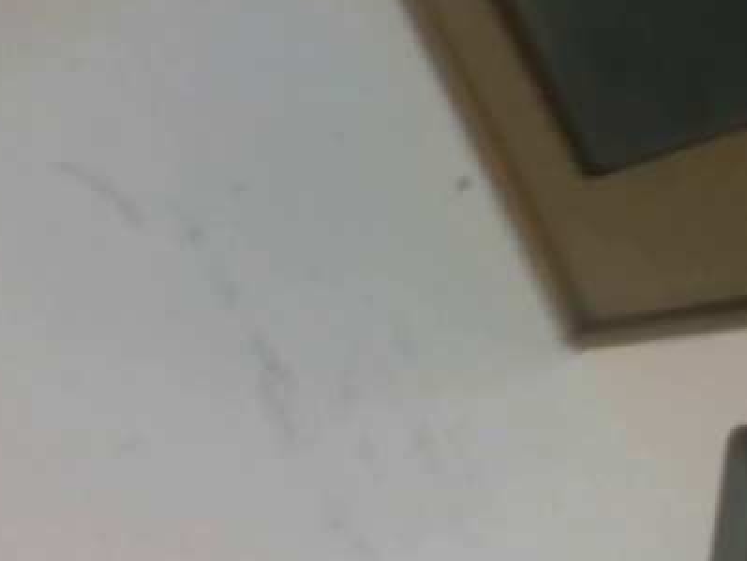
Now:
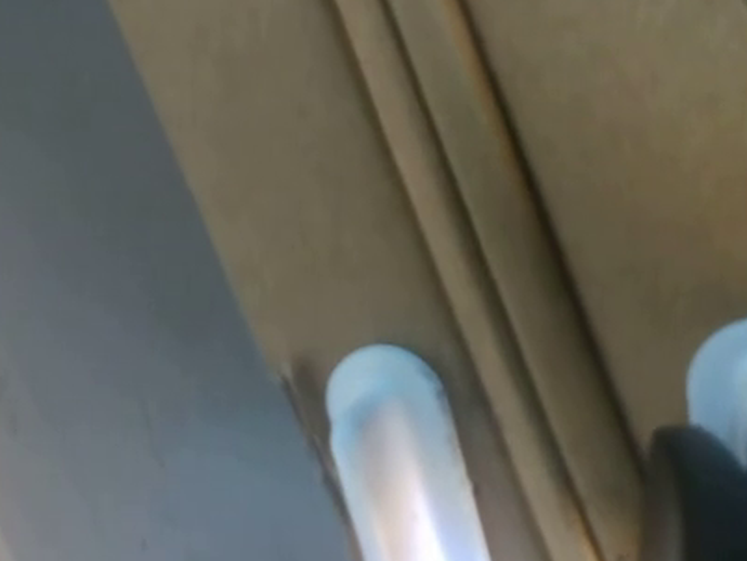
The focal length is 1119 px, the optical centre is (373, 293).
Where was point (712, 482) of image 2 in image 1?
on the gripper
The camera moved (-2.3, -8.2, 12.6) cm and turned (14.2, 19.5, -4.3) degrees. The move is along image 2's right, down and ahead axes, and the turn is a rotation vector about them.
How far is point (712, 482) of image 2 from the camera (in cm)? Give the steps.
Match in image 1: it moves with the camera, so can't triangulate
Depth ≈ 9.9 cm
